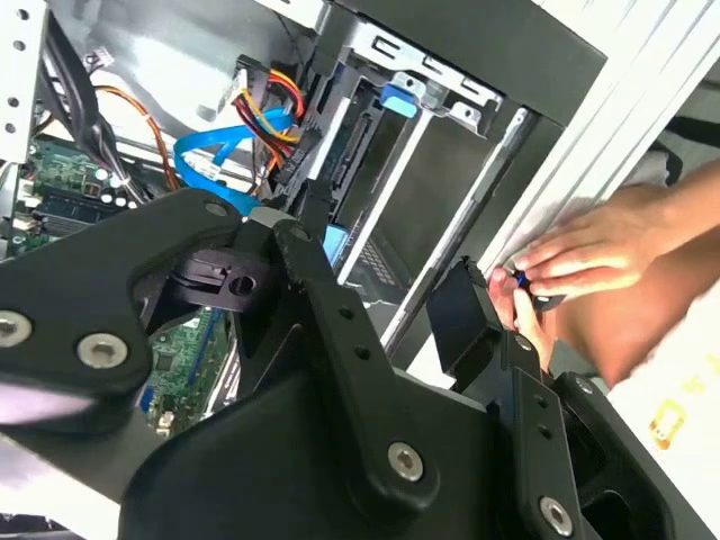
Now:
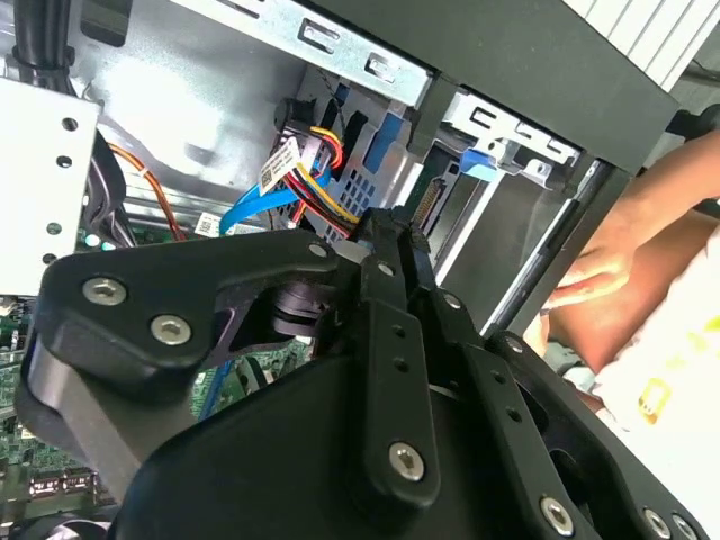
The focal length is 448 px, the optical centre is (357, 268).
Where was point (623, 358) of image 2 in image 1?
[637, 375]
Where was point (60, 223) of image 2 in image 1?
[17, 98]
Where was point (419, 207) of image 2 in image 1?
[349, 140]
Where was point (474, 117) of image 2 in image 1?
[376, 46]
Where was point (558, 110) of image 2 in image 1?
[463, 48]
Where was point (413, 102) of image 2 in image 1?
[313, 25]
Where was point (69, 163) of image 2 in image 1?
[23, 47]
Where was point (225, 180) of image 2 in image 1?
hidden
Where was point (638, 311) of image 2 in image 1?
[658, 327]
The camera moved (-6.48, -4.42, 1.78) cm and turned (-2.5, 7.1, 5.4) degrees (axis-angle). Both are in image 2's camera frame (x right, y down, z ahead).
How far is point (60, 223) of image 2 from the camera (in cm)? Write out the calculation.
In image 1: (17, 98)
Lens distortion: small
With the camera's turn undone = (17, 98) rotated by (2.5, -7.1, -5.4) degrees = (-106, 94)
Parallax in x = -106 - 60 = -166 px
Pixels from centre = -106 - 357 = -463 px
Depth = (focal length * move right - pixels from centre * move ahead) / parallax = (448 * (-6.48) - (-463) * 1.78) / (-166) = (-2903.04 - (-824.14)) / (-166) = -2078.9 / (-166) = 12.5 cm
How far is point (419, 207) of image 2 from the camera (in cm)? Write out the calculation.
In image 1: (349, 140)
Lens distortion: small
With the camera's turn undone = (349, 140) rotated by (2.5, -7.1, -5.4) degrees = (279, 121)
Parallax in x = 279 - 419 = -140 px
Pixels from centre = 279 - 357 = -78 px
Depth = (focal length * move right - pixels from centre * move ahead) / parallax = (448 * (-6.48) - (-78) * 1.78) / (-140) = (-2903.04 - (-138.84)) / (-140) = -2764.2 / (-140) = 19.7 cm
